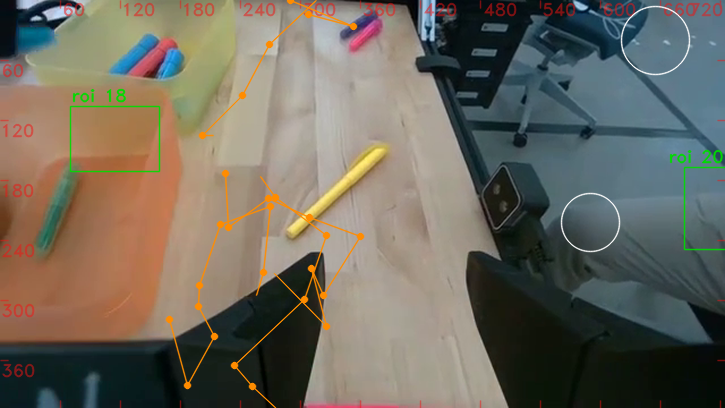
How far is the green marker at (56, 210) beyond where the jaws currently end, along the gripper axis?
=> 0.165 m.
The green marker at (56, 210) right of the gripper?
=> No.
